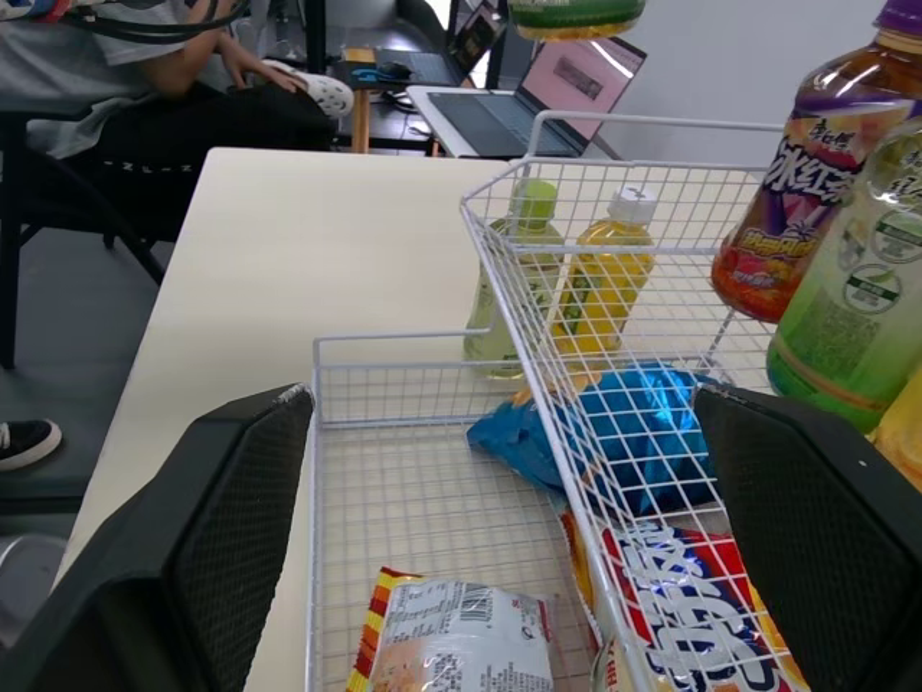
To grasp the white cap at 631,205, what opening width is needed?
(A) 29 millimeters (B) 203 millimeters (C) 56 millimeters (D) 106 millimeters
(A) 29 millimeters
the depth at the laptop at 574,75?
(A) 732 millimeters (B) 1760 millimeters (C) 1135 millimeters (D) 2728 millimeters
(C) 1135 millimeters
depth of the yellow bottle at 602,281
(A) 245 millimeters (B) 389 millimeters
(B) 389 millimeters
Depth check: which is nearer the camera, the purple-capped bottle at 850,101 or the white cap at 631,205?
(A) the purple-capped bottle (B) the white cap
(A) the purple-capped bottle
